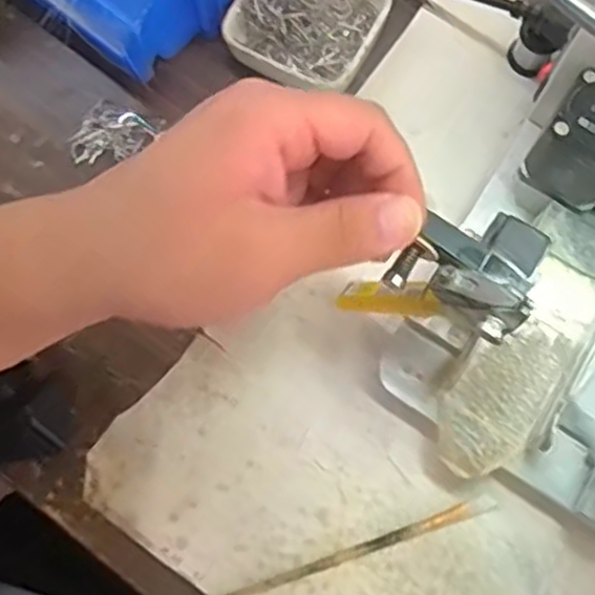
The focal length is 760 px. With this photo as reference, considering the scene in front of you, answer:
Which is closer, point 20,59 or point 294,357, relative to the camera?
point 294,357

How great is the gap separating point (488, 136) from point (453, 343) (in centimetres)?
13.7

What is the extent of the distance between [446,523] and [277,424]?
0.10 metres

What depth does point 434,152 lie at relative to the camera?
438 millimetres

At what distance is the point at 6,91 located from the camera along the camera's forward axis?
45.8 cm

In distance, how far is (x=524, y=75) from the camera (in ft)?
1.47

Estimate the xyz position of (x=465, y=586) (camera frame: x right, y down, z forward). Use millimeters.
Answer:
(84, 139, 394)

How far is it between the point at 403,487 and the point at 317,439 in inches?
1.98

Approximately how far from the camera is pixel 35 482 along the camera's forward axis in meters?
0.41

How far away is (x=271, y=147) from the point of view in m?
0.25

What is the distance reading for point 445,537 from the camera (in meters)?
0.40

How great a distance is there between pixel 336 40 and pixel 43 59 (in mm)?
176

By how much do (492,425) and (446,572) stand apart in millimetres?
75

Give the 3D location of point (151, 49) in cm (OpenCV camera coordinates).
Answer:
(-8.2, -14.1, 42.6)

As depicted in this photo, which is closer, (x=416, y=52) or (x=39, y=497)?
(x=39, y=497)

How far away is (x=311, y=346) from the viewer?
0.41m

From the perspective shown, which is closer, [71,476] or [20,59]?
[71,476]

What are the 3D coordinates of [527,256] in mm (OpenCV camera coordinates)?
(93, -17, 300)

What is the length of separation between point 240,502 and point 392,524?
7.7 cm

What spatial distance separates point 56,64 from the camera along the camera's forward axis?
45.4cm

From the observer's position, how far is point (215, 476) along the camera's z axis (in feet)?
1.34
